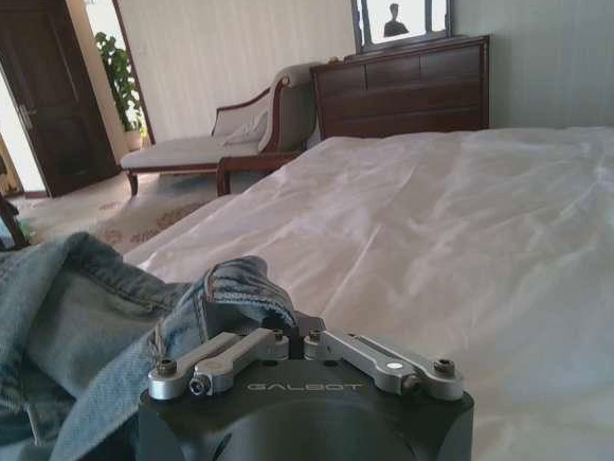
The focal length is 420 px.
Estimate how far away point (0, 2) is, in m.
4.140
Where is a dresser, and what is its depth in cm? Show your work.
Location: (402, 84)
Edges: (314, 96), (488, 82)
Apparent size = √((488 − 314)² + (96 − 82)²) = 175 px
Physical size ≈ 116.7 cm
Depth = focal length × physical size ÷ apparent size = 420 × 116.7 ÷ 175 = 280.1 cm
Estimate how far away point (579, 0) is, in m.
2.644
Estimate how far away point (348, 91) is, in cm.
299.6
